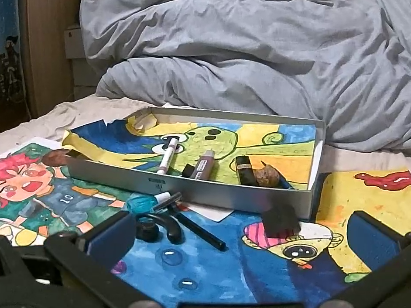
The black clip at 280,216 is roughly 36 millimeters across.
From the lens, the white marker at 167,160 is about 454 millimeters away.
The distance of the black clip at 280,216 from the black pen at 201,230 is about 82 millimeters.
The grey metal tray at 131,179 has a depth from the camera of 387 millimeters.
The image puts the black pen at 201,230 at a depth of 322 millimeters.
